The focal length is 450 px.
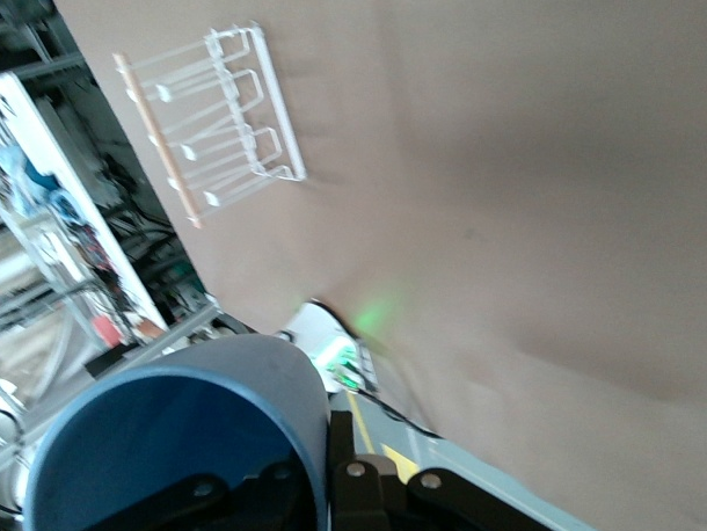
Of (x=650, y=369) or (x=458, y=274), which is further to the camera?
(x=458, y=274)

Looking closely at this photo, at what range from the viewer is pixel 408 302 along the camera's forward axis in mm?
731

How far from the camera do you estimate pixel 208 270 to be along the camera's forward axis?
1398mm

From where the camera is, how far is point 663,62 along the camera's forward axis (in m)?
0.33

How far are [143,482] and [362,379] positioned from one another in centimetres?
88.6

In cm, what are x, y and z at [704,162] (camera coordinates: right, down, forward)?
(27.9, -8.2, 35.1)

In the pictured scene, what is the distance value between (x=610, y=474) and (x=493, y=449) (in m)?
0.21

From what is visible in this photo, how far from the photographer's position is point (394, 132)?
1.822ft

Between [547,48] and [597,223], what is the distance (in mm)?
171

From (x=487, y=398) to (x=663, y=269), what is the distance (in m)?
0.38

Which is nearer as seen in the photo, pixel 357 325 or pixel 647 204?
pixel 647 204

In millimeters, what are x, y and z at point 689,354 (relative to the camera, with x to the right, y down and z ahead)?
(338, 89, 444)

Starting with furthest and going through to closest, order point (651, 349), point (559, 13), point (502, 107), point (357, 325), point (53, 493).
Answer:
point (357, 325), point (651, 349), point (502, 107), point (559, 13), point (53, 493)

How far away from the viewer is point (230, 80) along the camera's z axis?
0.71 metres

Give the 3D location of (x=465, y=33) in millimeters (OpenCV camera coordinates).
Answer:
(106, -221, 425)

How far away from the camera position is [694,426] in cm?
48.2

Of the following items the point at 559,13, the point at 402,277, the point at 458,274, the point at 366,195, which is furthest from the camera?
the point at 402,277

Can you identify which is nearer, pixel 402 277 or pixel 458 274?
pixel 458 274

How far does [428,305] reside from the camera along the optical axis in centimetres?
69.7

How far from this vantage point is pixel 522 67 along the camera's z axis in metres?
0.41

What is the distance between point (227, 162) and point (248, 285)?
0.45 metres

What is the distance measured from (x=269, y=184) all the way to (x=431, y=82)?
434 millimetres

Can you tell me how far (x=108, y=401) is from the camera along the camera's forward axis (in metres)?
0.14
